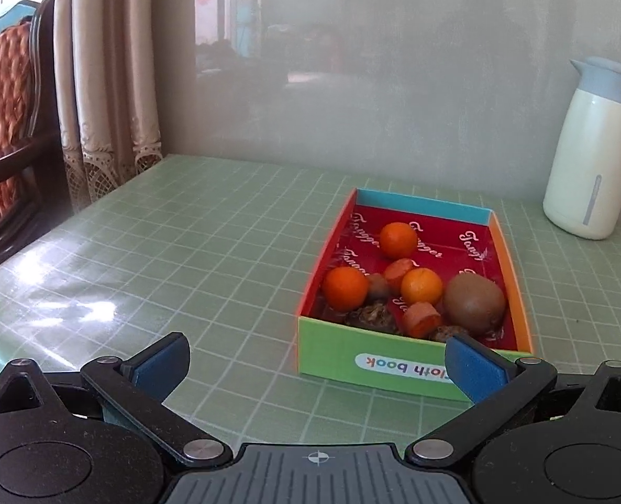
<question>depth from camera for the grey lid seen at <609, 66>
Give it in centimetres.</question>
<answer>36.6cm.</answer>
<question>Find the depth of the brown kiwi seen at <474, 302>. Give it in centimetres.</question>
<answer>30.3cm.</answer>
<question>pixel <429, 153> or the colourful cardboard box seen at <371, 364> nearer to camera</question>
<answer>The colourful cardboard box seen at <371, 364>.</answer>
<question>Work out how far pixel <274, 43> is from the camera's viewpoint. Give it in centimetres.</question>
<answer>61.3cm.</answer>
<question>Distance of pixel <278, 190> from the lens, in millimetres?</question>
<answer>579mm.</answer>
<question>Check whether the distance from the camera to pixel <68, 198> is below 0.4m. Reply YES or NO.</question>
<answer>NO.</answer>
